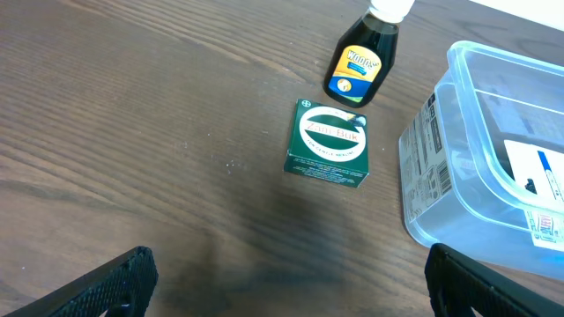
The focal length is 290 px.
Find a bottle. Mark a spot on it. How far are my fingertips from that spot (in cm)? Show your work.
Where the fingertips would meet: pixel (281, 260), depth ≈ 9.5 cm
Bottle: pixel (361, 64), depth ≈ 25.2 cm
Ahead = object depth - fingertip depth = 25.2 - 9.5 = 15.7 cm
Right of the fingertips ≈ 7.0 cm
Down from the fingertips ≈ -11.7 cm
Distance = sqrt(ahead^2 + right^2 + down^2) = sqrt(15.7^2 + 7.0^2 + (-11.7)^2) = 20.8 cm
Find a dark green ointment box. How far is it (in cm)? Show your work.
Pixel: (328, 146)
Edge pixels: (291, 134), (366, 152)
Size in the image = sqrt((366 - 291)^2 + (152 - 134)^2) = 77 px
Physical size ≈ 6.2 cm
Depth = focal length * physical size / size in the image = 290 * 6.2 / 77 = 23.4 cm
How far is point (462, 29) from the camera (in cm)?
43.0
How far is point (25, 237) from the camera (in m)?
0.17
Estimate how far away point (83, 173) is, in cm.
20.3
